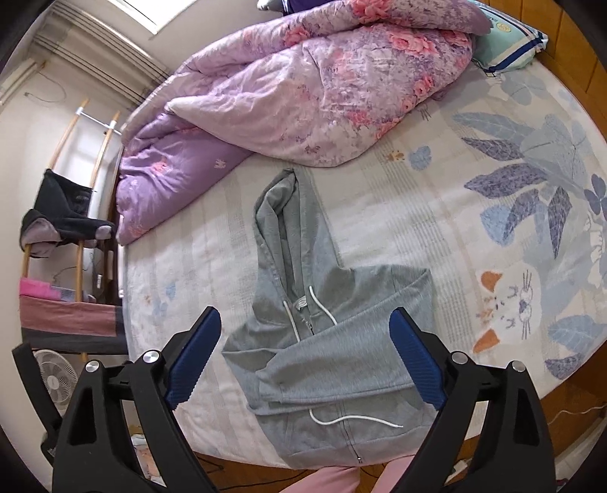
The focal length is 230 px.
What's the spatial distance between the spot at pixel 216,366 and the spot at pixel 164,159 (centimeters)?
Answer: 77.3 cm
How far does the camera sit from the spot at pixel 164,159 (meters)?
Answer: 0.769 m
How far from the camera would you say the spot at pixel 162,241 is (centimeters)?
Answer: 79.5 cm
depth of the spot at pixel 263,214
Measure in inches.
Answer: 20.9 in
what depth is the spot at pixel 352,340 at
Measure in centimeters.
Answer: 43.9 cm
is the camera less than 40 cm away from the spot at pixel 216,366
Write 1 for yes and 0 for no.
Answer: 0
